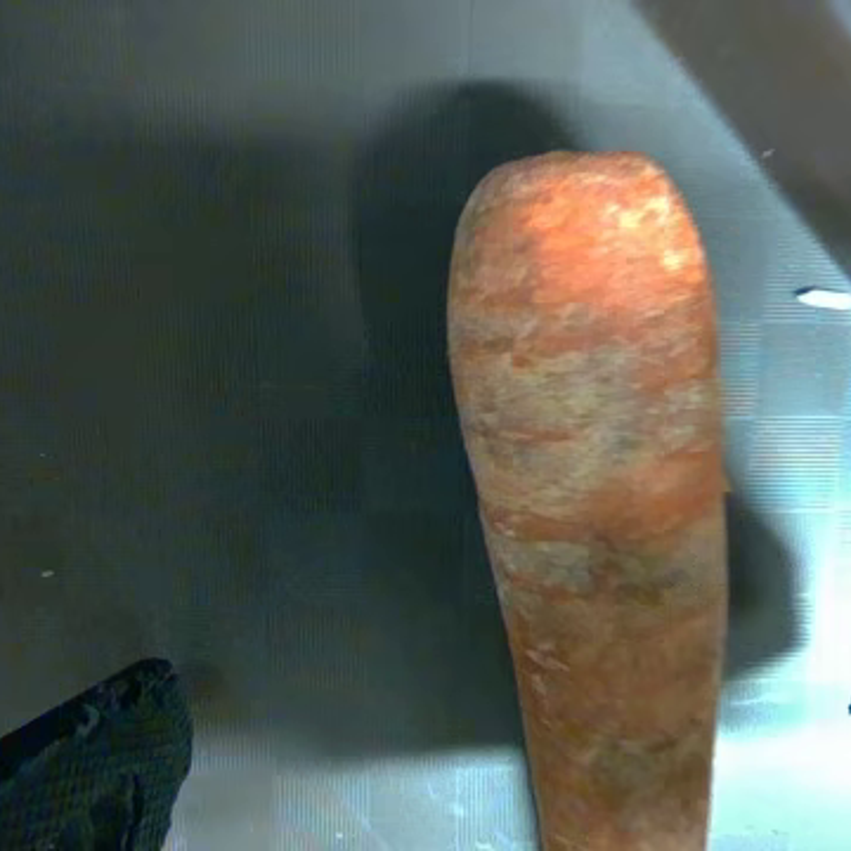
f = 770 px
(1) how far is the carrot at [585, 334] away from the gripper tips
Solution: 50 mm in a straight line.
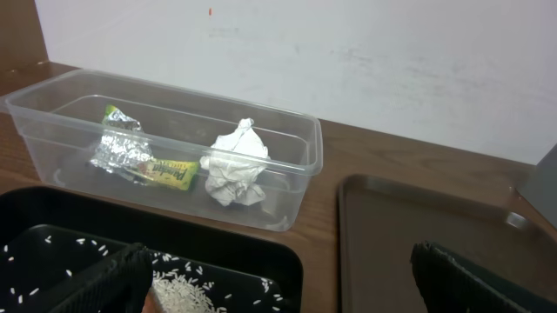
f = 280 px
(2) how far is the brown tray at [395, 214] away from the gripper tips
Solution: 334 mm in a straight line.
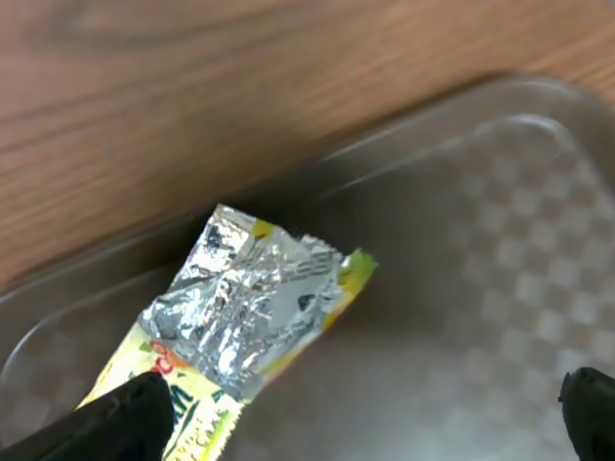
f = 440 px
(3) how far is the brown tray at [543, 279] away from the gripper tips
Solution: 124 mm in a straight line.
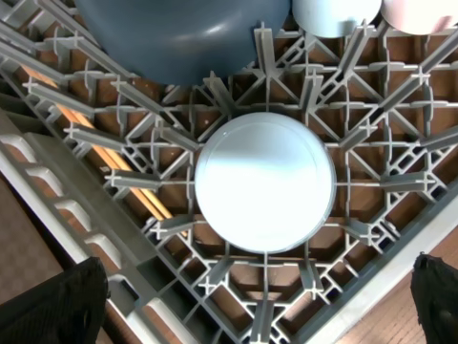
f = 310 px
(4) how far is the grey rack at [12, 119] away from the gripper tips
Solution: 311 mm in a straight line.
